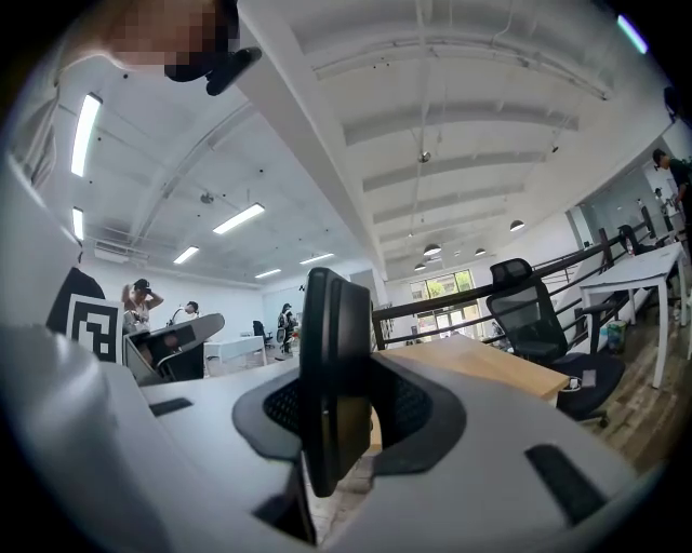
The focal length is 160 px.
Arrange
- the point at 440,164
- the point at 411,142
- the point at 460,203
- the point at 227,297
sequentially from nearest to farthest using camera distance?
the point at 411,142, the point at 440,164, the point at 460,203, the point at 227,297

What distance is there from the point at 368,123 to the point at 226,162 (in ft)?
8.206

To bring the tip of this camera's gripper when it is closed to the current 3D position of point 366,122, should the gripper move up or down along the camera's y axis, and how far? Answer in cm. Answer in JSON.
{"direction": "up", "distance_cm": 248.3}

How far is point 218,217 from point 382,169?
4.182 metres

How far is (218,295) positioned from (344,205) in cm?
626.1

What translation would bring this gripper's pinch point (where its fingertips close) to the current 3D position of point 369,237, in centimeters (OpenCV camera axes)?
(34.3, -68.7, 259.9)

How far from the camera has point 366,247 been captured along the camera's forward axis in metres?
3.223

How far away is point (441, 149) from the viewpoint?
2752mm

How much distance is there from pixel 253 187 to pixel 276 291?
191.75 inches

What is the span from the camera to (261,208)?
2.384 m

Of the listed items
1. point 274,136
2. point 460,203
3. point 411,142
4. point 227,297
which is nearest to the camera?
point 274,136

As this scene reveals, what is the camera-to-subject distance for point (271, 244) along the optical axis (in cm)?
558.9

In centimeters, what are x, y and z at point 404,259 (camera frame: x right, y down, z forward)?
(254.9, -68.1, 726.2)

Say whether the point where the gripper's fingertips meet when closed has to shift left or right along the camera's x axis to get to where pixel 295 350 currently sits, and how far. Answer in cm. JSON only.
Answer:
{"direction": "left", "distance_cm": 31.6}

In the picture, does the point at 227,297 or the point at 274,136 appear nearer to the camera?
the point at 274,136

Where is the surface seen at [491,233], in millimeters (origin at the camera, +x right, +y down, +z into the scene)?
(6569, -1889, 6049)

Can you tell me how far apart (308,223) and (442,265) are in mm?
5941

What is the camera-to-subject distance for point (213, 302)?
4.989 meters

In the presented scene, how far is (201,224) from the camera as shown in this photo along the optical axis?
3368mm

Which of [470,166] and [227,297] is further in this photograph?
[227,297]

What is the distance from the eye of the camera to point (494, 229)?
19.491 ft

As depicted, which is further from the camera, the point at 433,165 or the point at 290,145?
the point at 433,165

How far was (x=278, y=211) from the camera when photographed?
154.92 inches

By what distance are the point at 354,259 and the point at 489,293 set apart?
18.524ft

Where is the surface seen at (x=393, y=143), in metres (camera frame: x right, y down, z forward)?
(0.839, -2.534, 2.592)

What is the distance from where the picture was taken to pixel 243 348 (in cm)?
301.3

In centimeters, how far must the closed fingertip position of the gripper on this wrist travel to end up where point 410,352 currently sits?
100.9
